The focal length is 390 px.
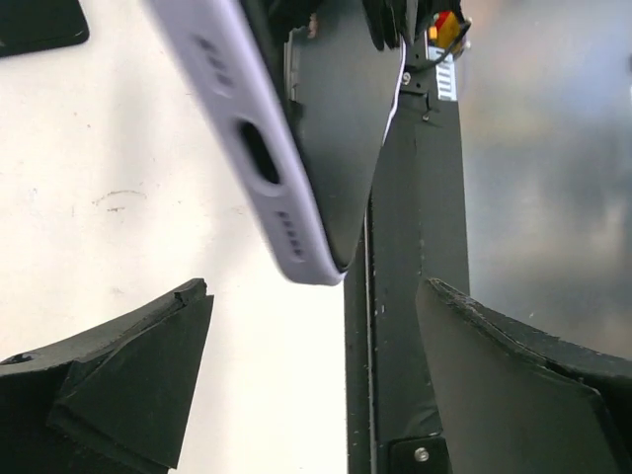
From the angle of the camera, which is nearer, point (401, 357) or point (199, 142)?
point (199, 142)

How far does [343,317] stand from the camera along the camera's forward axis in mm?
418

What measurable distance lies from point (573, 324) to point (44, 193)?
628mm

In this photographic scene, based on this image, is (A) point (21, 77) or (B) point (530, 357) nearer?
(B) point (530, 357)

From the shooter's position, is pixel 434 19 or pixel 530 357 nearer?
pixel 530 357

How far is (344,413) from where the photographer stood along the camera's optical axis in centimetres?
40.1

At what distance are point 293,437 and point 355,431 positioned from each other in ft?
0.22

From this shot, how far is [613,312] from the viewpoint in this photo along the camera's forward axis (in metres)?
0.53

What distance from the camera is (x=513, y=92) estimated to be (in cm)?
52.7

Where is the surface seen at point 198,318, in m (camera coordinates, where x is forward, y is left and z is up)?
(0.133, 0.041, -0.027)

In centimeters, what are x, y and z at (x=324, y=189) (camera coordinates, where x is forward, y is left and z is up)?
(7.3, -0.1, 1.0)

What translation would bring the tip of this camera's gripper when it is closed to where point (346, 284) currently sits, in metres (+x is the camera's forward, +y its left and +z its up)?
(0.277, -0.032, -0.030)

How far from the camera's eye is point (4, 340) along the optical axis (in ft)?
1.08

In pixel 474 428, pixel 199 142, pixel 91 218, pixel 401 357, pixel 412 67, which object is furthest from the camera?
pixel 412 67

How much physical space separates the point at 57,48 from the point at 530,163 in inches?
22.41

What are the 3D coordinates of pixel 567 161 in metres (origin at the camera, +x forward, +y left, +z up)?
(0.540, -0.353, 0.112)

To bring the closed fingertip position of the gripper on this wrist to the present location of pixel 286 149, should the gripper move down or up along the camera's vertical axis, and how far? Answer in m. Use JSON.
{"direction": "up", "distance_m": 0.032}

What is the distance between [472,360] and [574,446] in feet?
0.12

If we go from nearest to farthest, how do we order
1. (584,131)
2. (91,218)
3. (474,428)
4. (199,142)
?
(474,428) → (91,218) → (199,142) → (584,131)

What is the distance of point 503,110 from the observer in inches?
20.38

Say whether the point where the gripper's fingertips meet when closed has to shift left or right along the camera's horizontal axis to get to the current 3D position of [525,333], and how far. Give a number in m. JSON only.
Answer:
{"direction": "right", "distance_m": 0.050}

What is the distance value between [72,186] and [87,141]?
1.81 inches

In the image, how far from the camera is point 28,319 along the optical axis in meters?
0.34

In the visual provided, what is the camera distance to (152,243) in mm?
374

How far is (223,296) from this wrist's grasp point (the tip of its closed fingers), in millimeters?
256

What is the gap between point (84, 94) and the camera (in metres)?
0.38

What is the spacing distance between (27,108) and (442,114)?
1.479 ft
